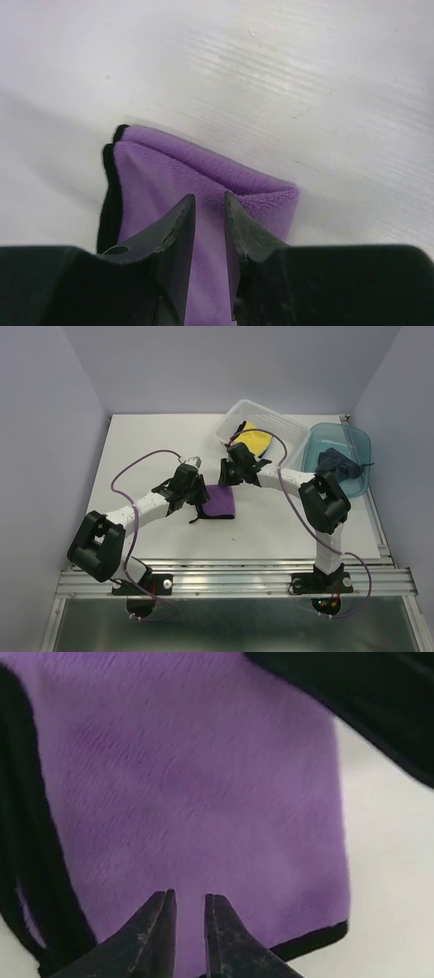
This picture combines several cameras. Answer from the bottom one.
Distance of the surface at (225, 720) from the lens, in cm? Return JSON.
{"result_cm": 19.5}

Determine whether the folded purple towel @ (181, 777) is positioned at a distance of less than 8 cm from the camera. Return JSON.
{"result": false}

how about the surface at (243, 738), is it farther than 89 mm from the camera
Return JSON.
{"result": true}

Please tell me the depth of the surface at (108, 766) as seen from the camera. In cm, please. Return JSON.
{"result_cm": 18.1}

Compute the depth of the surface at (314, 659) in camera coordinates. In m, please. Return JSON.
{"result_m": 0.147}

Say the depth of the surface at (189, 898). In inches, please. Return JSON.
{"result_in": 8.0}

